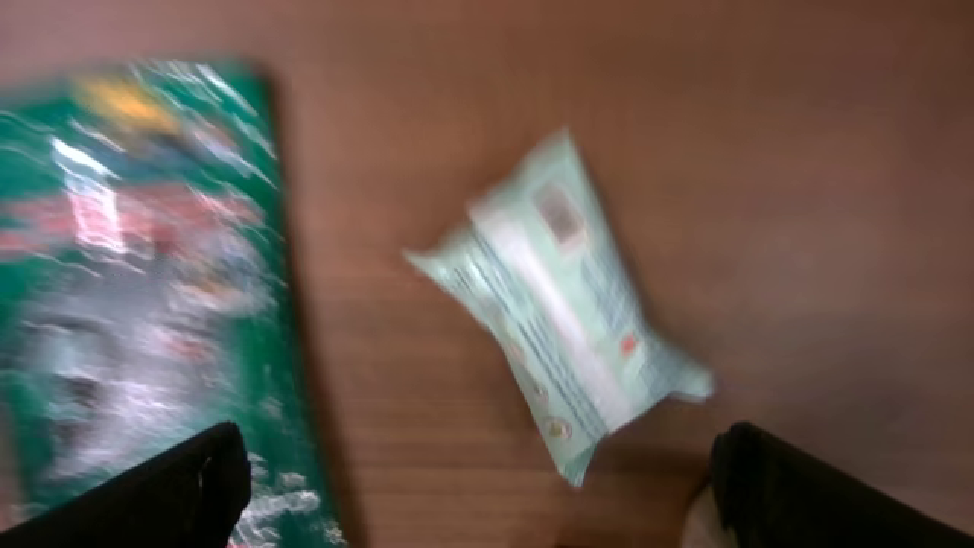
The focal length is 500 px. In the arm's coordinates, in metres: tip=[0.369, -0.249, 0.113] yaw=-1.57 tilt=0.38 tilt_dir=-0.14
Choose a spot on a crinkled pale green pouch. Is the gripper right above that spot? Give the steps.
Crinkled pale green pouch: at (528, 265)
Where the gripper would land: (469, 328)
Gap right in the image ≈ 0.021 m
Gap up in the image ≈ 0.030 m
Image right, in the arm's axes = (cos(yaw), sin(yaw)) = (cos(-1.57), sin(-1.57)) = (0.001, -1.000)
Image up, in the arm's axes = (-sin(yaw), cos(yaw)) = (1.000, 0.001)
Move = gap right * image right + gap up * image up = 0.021 * (0.001, -1.000) + 0.030 * (1.000, 0.001) = (0.030, -0.021) m
Goal = tip + move = (0.369, -0.249) + (0.030, -0.021) = (0.399, -0.270) m
Length of the move = sqrt(0.030^2 + (-0.021)^2) = 0.037 m
Lined up (within 0.02 m)? 0.037 >= 0.02, so no
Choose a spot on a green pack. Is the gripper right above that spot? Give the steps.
Green pack: at (149, 344)
Where the gripper would land: (469, 328)
Gap right in the image ≈ -0.128 m
Gap up in the image ≈ -0.003 m
Image right, in the arm's axes = (cos(yaw), sin(yaw)) = (cos(-1.57), sin(-1.57)) = (0.001, -1.000)
Image up, in the arm's axes = (-sin(yaw), cos(yaw)) = (1.000, 0.001)
Move = gap right * image right + gap up * image up = -0.128 * (0.001, -1.000) + (-0.003) * (1.000, 0.001) = (-0.003, 0.128) m
Goal = tip + move = (0.369, -0.249) + (-0.003, 0.128) = (0.366, -0.121) m
Length of the move = sqrt((-0.003)^2 + 0.128^2) = 0.128 m
Lined up (within 0.02 m)? 0.128 >= 0.02, so no
